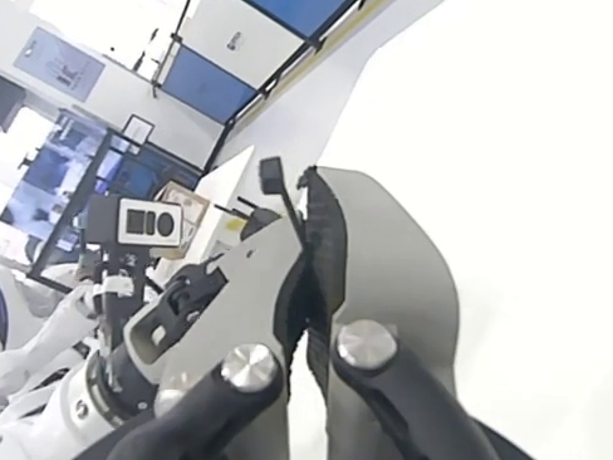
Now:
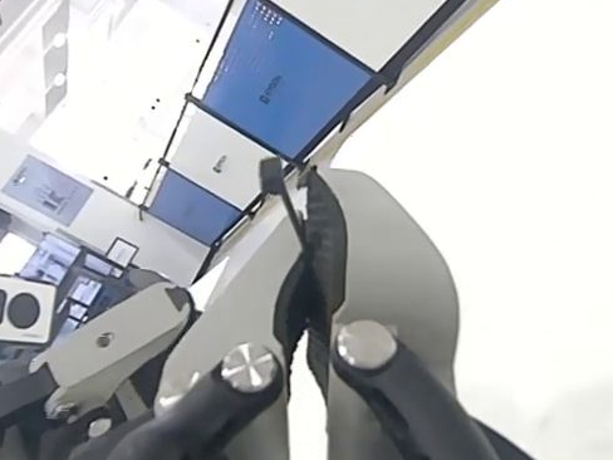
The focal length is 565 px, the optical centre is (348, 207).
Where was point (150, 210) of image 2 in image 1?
[163, 87]
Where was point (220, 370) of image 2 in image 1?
on the gripper
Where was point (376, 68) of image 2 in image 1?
out of view
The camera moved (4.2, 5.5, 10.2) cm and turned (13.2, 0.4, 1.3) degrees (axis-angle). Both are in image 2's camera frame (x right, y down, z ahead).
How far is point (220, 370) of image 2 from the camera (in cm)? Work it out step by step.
Match in image 1: it moves with the camera, so can't triangulate
Depth by eye ≈ 8.5 cm
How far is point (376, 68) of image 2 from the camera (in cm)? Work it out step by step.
Match in image 1: out of view, so can't triangulate
Depth by eye ≈ 302.8 cm
